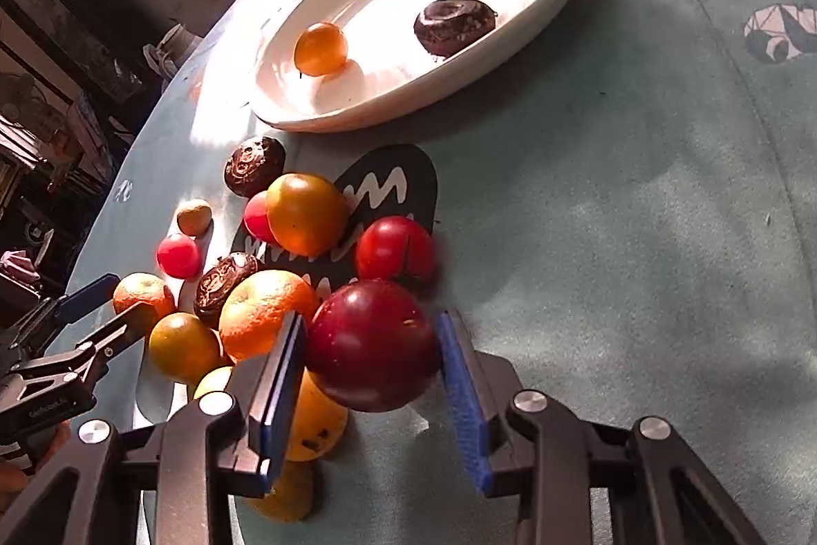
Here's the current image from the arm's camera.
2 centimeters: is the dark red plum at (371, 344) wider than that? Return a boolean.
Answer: true
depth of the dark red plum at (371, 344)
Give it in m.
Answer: ~0.104 meters
